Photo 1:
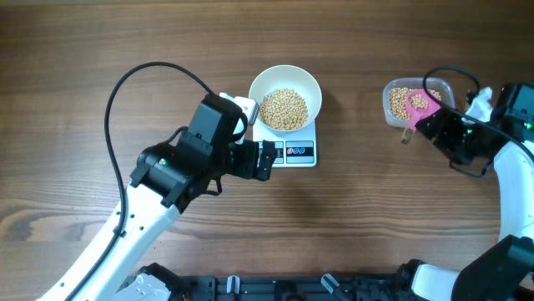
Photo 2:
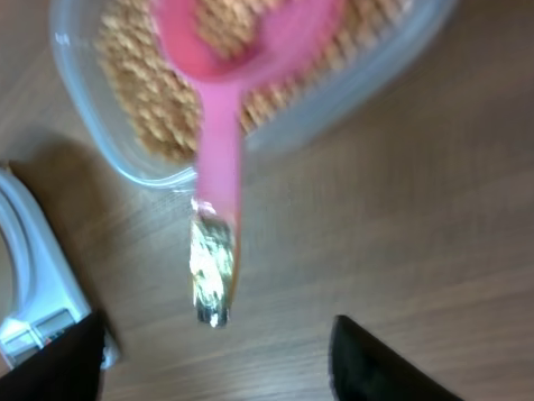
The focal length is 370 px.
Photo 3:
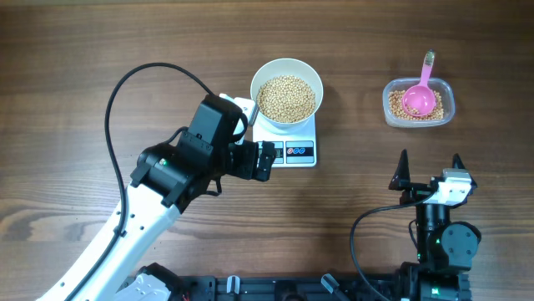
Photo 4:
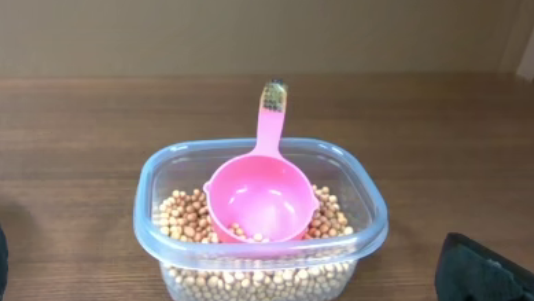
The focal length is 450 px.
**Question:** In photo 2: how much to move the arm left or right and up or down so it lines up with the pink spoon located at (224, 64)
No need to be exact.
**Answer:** right 1 mm / up 59 mm

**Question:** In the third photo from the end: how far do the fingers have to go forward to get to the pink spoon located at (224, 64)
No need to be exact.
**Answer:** 92 mm

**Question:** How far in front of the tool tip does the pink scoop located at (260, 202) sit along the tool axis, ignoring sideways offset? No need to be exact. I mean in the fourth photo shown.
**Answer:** 198 mm

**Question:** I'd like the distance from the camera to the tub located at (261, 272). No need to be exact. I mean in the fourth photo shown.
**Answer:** 268 mm

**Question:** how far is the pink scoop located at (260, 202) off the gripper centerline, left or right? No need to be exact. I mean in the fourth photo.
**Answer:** right 26 mm

